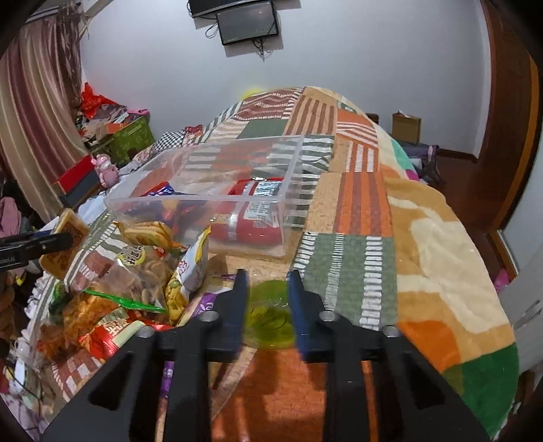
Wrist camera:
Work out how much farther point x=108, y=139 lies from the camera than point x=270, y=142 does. about 88.2 centimetres
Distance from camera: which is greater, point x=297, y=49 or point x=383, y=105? point x=383, y=105
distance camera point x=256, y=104 about 55.9 centimetres
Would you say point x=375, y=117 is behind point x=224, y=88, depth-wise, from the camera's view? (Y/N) N
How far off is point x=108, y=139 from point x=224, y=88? about 97.1 centimetres
